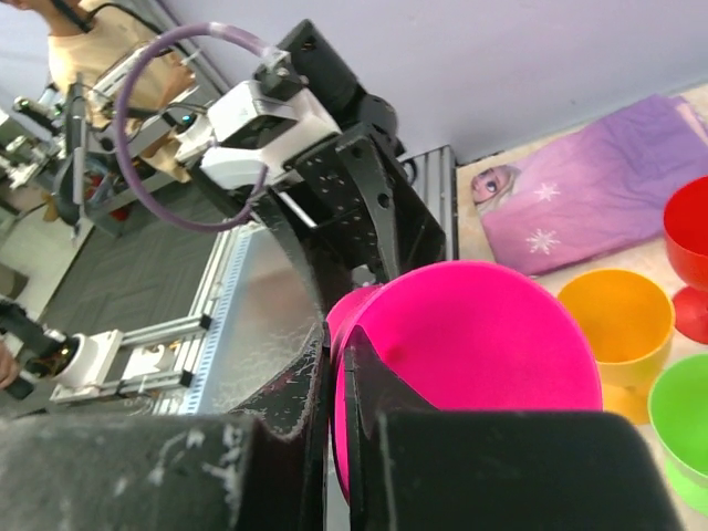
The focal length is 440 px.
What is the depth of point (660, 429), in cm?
28.7
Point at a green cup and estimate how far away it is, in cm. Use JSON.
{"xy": [679, 392], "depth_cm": 29.9}
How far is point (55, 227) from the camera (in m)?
3.870
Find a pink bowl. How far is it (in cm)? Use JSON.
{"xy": [470, 332], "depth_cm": 15.3}
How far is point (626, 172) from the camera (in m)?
0.554
